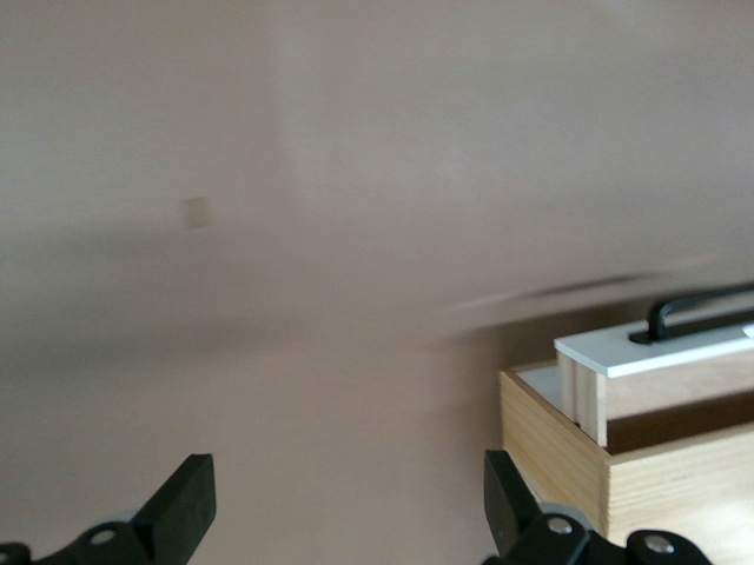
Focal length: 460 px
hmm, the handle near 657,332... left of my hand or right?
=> right
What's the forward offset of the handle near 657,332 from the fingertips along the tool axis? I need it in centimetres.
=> 24
